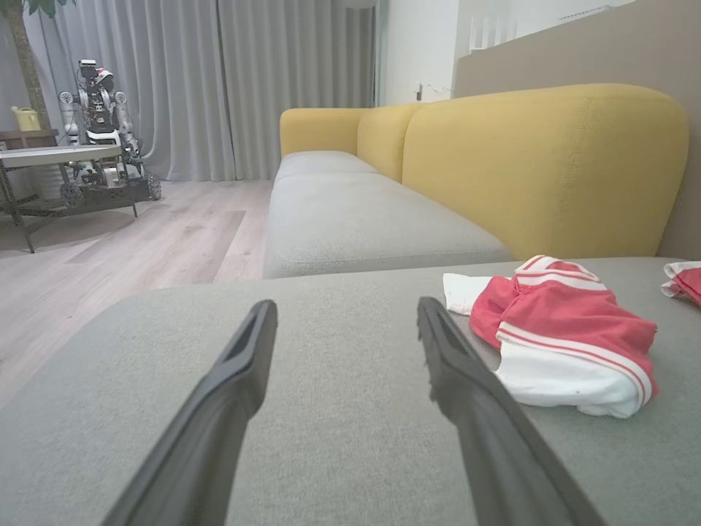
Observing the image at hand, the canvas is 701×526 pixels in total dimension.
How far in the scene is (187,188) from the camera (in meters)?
3.192

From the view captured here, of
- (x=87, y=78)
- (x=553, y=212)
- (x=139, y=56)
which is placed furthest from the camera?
(x=139, y=56)

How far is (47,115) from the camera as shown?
2546mm

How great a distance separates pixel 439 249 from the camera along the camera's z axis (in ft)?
2.596

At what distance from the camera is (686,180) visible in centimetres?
73.2

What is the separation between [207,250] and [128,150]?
4.779 feet

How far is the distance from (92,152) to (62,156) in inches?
5.57

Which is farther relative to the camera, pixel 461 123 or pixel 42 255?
pixel 42 255

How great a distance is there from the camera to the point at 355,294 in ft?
1.615

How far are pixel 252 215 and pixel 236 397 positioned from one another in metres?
2.371

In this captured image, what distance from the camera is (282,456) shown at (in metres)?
0.270

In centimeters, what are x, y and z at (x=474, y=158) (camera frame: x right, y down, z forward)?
(35.3, -30.0, 102.4)

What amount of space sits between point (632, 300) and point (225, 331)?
20.82 inches

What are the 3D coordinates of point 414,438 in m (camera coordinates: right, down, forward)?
(0.050, 0.137, 0.284)

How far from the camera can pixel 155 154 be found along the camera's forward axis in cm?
345.8

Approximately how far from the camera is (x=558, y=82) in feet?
3.584

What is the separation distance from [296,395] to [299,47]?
365.8cm

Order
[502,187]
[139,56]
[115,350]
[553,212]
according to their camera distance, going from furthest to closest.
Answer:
1. [139,56]
2. [502,187]
3. [553,212]
4. [115,350]

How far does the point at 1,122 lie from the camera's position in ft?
7.652

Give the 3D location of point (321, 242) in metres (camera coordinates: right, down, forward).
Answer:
(-0.064, -0.044, 0.781)

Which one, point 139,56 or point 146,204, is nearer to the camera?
point 146,204

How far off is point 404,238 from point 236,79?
10.630 feet
